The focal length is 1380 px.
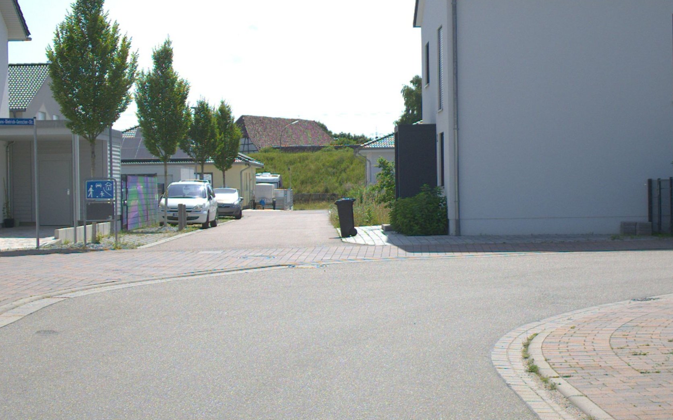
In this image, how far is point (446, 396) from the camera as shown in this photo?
10255 millimetres

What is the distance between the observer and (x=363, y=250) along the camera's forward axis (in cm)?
2830

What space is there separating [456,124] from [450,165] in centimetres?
204

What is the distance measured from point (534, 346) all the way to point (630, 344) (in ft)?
3.03

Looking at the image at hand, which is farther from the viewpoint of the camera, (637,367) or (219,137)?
(219,137)

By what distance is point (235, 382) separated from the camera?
10.7 metres

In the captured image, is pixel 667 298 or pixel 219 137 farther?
pixel 219 137

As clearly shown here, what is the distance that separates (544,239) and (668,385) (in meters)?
20.2

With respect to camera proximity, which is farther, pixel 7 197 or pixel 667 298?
pixel 7 197

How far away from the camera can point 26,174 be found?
4201 centimetres

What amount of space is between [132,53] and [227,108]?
44.0m

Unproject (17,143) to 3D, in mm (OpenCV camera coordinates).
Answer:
(-9613, -1991, 41576)

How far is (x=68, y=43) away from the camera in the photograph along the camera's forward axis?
32.3 metres

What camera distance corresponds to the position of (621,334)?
14.3 metres

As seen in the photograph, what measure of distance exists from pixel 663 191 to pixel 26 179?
64.0ft

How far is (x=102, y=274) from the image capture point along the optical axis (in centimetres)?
2222

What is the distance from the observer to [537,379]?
11.2 m

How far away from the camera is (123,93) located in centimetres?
3226

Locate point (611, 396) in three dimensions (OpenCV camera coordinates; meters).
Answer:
(2.03, 1.37, 10.18)

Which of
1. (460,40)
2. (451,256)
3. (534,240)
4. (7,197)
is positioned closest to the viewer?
(451,256)

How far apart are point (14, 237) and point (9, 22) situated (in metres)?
9.47

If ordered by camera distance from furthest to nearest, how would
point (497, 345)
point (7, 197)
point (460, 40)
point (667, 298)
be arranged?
point (7, 197), point (460, 40), point (667, 298), point (497, 345)

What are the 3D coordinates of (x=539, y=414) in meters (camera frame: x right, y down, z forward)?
(1.41, 1.41, 9.59)
